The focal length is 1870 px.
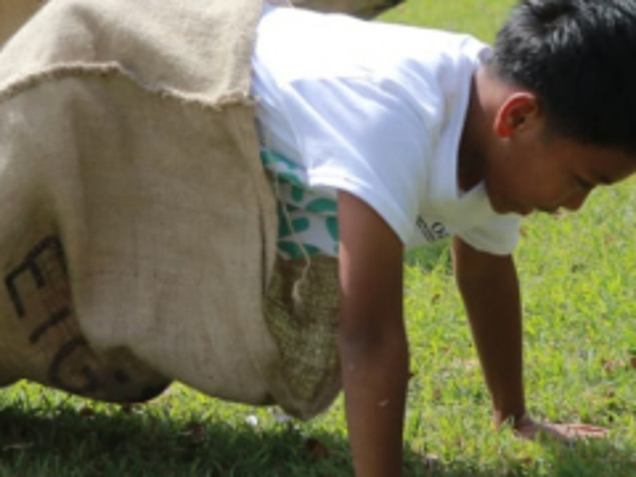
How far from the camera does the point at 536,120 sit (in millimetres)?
3076

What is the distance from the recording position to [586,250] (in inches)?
200

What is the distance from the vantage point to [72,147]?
331 cm

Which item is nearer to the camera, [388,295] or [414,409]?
[388,295]

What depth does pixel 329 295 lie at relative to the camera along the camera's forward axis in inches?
135

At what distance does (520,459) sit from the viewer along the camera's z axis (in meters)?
3.60

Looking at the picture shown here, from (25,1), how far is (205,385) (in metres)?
2.40

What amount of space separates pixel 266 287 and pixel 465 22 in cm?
560

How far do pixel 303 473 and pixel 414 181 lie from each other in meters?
0.72

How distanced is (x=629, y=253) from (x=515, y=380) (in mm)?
1371

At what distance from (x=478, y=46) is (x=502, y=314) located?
1.85ft

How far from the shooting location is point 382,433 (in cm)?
307

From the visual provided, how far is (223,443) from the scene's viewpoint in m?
3.70

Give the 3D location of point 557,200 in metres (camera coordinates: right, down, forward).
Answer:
(0.40, -0.06, 3.14)

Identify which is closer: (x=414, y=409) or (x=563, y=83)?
(x=563, y=83)

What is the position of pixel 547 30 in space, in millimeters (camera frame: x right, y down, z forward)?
(376, -342, 3094)

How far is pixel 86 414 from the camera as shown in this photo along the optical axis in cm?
390

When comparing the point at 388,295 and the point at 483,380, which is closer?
the point at 388,295

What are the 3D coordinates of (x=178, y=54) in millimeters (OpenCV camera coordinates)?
(-248, -329, 3330)

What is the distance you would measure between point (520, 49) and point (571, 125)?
167 millimetres

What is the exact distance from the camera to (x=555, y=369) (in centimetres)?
413
